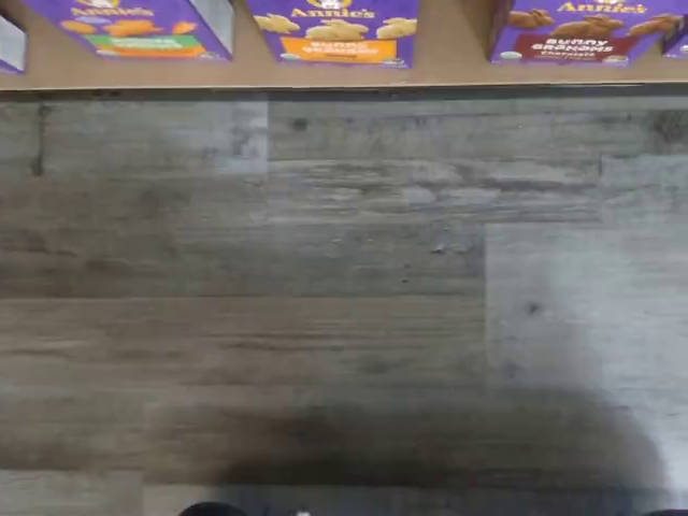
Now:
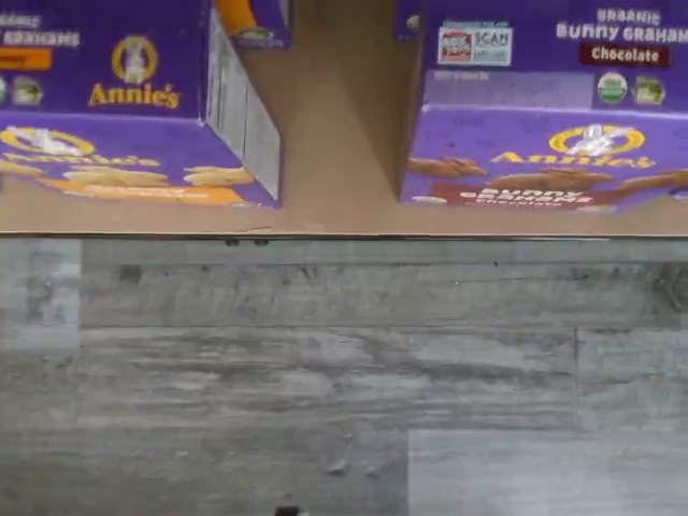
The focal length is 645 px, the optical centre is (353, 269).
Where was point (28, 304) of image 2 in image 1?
[233, 145]
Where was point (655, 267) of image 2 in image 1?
[654, 114]
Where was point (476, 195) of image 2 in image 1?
[542, 46]
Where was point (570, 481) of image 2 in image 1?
[594, 255]
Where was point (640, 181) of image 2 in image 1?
[639, 27]
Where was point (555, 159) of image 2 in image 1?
[592, 7]
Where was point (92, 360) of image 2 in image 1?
[277, 181]
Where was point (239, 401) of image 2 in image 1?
[373, 207]
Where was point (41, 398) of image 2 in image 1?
[244, 205]
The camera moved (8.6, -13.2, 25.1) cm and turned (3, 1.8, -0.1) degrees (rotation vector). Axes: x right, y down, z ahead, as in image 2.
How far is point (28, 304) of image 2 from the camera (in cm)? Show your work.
Same point in image 1: (233, 145)
Lens distortion: small
With the camera's turn undone = (233, 145) rotated by (-3, -1.8, 0.1) degrees = (213, 179)
Shift in x = 213 - 28 = 185 px
Pixels from centre = 213 - 353 = -140 px
Depth = (focal length * move right - pixels from centre * move ahead) / shift = (645 * 8.6 - (-140) * 25.1) / 185 = (5547 - (-3514)) / 185 = 9061 / 185 = 49.0 cm
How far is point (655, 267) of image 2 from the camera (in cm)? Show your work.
Same point in image 1: (654, 114)
Lens distortion: small
With the camera's turn undone = (654, 114) rotated by (-3, -1.8, 0.1) degrees = (627, 152)
Shift in y = 152 - 267 = -115 px
Pixels from centre = 152 - 269 = -117 px
Depth = (focal length * move down - pixels from centre * move ahead) / shift = (645 * (-13.2) - (-117) * 25.1) / (-115) = (-8514 - (-2936.7)) / (-115) = -5577.3 / (-115) = 48.5 cm
